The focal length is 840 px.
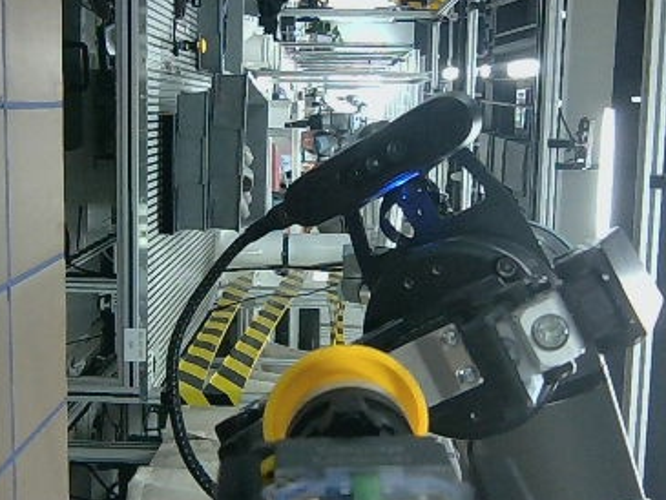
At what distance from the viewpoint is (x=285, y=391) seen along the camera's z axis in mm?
198

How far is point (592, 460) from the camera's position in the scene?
0.434 meters

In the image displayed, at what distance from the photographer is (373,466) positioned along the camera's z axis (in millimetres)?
148

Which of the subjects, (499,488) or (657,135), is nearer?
(499,488)

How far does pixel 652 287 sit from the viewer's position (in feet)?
0.869

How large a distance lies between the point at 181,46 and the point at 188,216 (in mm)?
464

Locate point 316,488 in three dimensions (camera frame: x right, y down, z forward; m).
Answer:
(-0.003, 0.039, 0.141)

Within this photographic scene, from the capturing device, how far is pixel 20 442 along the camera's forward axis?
3.939 ft

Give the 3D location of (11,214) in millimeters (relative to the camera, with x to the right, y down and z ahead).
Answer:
(-434, -48, 1124)

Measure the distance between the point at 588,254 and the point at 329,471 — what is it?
13.1 centimetres

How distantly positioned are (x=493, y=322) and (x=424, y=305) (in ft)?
0.215

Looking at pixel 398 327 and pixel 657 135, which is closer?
pixel 398 327

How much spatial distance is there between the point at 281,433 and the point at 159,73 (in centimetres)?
190.5

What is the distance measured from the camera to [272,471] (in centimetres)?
14.9

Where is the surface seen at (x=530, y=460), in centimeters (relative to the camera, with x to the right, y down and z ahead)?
(9.8, 10.5, 43.2)

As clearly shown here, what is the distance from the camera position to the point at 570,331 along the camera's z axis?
0.236m

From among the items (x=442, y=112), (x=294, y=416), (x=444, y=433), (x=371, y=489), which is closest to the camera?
(x=371, y=489)

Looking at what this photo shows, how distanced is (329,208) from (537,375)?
0.426 feet

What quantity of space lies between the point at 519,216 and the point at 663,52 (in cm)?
103.1

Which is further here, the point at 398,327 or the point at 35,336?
the point at 35,336

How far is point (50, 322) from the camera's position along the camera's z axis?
4.275ft

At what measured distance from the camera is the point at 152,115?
6.421ft

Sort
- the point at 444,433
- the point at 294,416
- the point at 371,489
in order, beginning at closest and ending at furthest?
1. the point at 371,489
2. the point at 294,416
3. the point at 444,433
